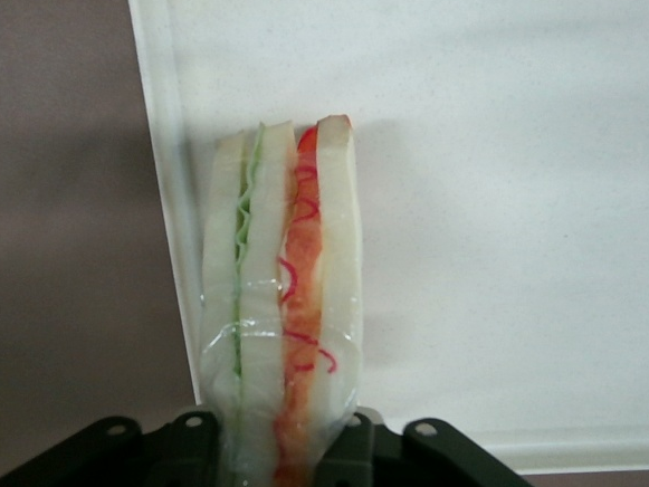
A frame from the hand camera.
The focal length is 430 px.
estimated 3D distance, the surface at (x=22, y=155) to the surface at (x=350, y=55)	0.14 metres
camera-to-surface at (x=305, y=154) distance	0.14 metres
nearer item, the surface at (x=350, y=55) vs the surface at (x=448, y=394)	The surface at (x=350, y=55)
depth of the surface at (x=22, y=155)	0.18 metres
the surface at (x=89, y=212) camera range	0.19 metres
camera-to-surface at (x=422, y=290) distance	0.20 metres
